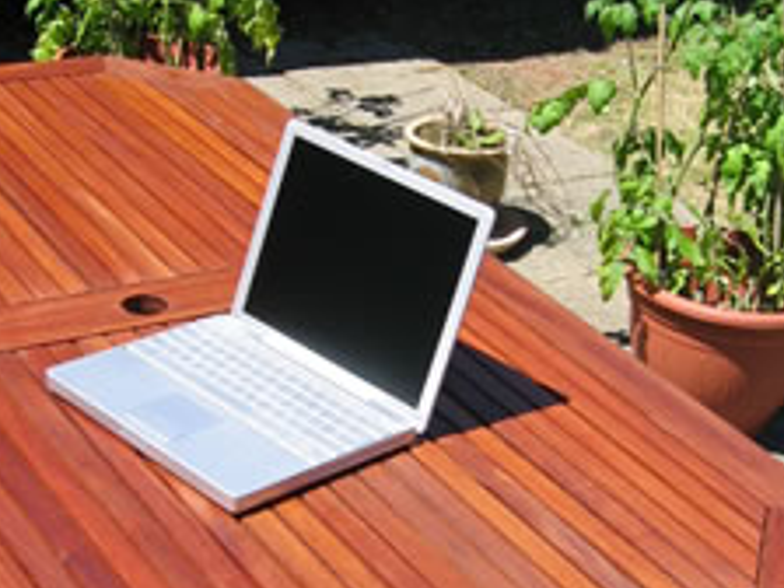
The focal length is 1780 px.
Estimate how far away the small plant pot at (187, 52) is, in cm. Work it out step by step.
Opposite edges: (142, 47), (219, 60)
Actual size ≈ 24.3 cm
Apparent size = sqrt((219 - 142)^2 + (60 - 47)^2) = 78 px
Depth = focal length * actual size / apparent size = 1780 * 24.3 / 78 = 554.5 cm
